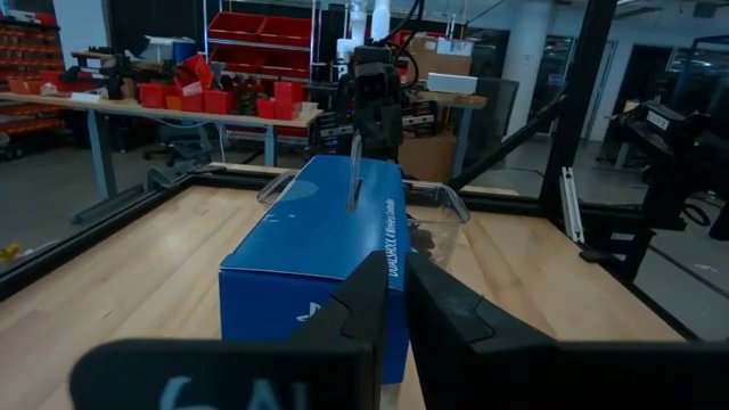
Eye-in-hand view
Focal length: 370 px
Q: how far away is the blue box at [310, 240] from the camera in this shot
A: Along the camera's viewing axis, the blue box at [310, 240] is 15.0 cm out.
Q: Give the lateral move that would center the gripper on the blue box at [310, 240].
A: Relative to the jaws, the side-to-side position of the blue box at [310, 240] is 3.3 cm left.
